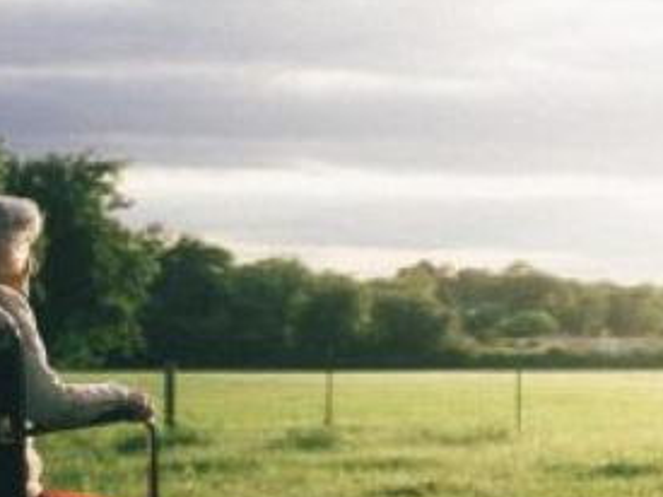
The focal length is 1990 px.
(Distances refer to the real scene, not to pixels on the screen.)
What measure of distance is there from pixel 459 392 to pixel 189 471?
143 ft

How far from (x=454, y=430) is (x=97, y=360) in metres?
31.7

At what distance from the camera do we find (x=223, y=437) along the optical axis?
103 ft

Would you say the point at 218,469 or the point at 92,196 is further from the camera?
the point at 92,196

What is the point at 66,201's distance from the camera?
59.7 meters

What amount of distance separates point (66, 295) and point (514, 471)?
125 ft

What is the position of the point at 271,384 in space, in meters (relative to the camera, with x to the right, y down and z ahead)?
(-2.23, 5.13, 76.40)

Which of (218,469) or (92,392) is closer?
(92,392)

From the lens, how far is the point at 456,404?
56.0 metres

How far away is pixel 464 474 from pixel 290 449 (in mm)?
7061

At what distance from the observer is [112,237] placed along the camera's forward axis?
59664 millimetres

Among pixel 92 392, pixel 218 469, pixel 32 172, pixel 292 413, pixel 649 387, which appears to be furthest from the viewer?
pixel 649 387

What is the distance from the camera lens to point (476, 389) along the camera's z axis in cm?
6979

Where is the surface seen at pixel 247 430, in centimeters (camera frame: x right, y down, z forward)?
(-139, 304, 3401)

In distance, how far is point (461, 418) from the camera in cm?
4490

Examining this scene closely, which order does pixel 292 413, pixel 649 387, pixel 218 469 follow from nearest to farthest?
1. pixel 218 469
2. pixel 292 413
3. pixel 649 387

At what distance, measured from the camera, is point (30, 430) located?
314 inches

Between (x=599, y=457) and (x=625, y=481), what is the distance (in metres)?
4.02

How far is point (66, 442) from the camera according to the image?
32088mm

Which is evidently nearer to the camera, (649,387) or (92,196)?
(92,196)

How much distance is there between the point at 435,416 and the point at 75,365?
58.3 ft

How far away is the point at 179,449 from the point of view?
28133 mm

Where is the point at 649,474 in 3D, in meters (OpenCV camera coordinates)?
(3.35, 2.38, 20.91)
